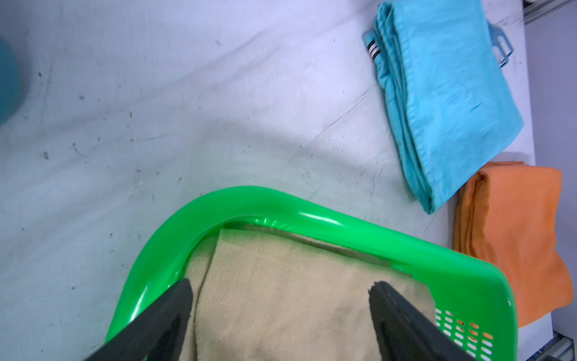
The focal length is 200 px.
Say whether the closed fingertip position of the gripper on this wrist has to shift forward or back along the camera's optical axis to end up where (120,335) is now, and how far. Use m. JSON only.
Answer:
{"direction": "back", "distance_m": 0.034}

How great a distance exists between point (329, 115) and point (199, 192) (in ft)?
0.545

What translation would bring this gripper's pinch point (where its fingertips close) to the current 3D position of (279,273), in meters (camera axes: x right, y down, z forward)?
(-0.005, 0.029, 0.083)

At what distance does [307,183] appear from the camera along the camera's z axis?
0.231m

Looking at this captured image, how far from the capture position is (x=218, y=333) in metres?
0.165

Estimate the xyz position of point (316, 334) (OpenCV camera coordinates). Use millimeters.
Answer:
(28, 134, 184)

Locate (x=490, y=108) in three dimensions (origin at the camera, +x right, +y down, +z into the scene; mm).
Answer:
(305, -97, 300)

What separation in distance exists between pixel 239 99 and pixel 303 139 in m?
0.079

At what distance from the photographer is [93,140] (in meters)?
0.168

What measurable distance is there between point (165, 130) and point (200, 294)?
5.41 inches

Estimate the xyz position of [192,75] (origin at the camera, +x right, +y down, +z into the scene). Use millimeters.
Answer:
(-90, -92, 195)

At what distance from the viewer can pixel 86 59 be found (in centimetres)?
16.8

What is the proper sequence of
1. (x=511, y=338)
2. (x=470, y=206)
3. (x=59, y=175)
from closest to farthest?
(x=59, y=175) → (x=511, y=338) → (x=470, y=206)

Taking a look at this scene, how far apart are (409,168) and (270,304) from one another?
0.765 feet

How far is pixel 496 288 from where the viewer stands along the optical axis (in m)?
0.211

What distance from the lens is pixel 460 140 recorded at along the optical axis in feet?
0.902

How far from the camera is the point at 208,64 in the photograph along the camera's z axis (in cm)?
20.0

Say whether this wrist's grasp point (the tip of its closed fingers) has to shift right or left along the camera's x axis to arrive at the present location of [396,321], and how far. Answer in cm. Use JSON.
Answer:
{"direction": "right", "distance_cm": 4.3}

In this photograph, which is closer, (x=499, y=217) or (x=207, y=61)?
(x=207, y=61)

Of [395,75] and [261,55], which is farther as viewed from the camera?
[395,75]

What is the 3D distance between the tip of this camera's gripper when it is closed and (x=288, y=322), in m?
0.105

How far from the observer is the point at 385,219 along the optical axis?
0.887 feet

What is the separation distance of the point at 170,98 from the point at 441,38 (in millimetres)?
332

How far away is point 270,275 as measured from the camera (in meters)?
0.176

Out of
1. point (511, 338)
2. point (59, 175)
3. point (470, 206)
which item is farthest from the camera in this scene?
point (470, 206)

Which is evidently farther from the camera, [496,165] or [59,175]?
[496,165]

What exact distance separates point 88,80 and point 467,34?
44.9 cm
